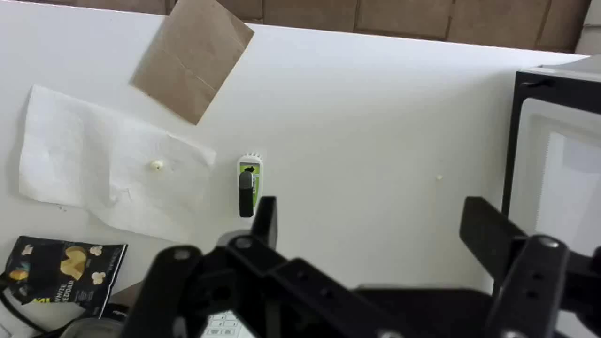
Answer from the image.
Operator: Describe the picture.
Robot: A black robot gripper hangs over a white surface holding a paper towel, a piece of brown paper, a snack packet and a small green-and-white item with a black part, with a black-framed white object at the right.
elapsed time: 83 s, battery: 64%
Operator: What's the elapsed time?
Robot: 83 seconds
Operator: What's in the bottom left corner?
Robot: It's a black snack packet with pictures of popcorn on it.
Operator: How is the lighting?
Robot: Bright, with some soft shadows
Operator: what depth is the point seen at (x=249, y=185) at
Measure in cm. Format: JSON
Robot: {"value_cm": 48.4}
Operator: Is it more than 80 centimeters from the camera to the spot at (x=531, y=177)? Format: JSON
Robot: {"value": false}
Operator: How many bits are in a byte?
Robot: Eight bits
